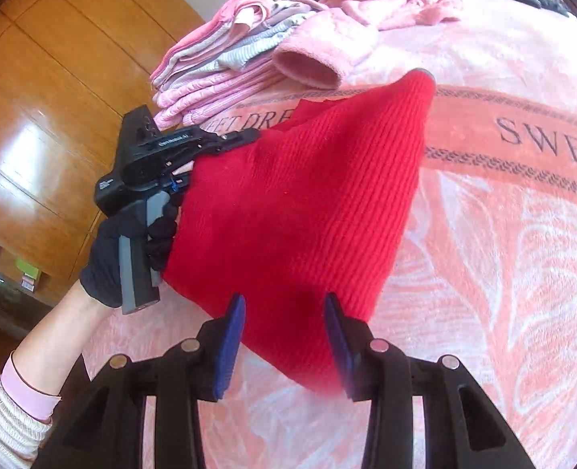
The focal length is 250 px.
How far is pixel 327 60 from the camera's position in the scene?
271 millimetres

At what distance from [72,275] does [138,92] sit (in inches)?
53.27

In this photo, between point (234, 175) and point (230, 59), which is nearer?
point (234, 175)

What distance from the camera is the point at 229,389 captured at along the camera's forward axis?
0.582ft

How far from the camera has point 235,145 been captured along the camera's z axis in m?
0.228

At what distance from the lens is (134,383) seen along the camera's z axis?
6.0 cm

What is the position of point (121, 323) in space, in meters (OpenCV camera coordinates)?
(-0.277, 0.146, 0.320)

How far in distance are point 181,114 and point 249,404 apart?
0.602 m

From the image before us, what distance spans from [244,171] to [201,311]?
5.90 inches

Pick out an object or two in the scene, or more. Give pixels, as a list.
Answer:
- red knit sweater (303, 202)
- pink blanket (504, 258)

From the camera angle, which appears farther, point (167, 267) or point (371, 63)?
point (371, 63)

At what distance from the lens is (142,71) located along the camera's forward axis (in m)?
1.259

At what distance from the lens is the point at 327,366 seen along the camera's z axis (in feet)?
0.408

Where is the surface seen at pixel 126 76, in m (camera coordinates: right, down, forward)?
(-1.125, -1.128, 1.179)

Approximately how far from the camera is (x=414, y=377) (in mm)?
66

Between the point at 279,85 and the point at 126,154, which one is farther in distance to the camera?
the point at 279,85

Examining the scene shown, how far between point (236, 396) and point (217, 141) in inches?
9.10

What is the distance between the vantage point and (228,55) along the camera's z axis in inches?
14.54
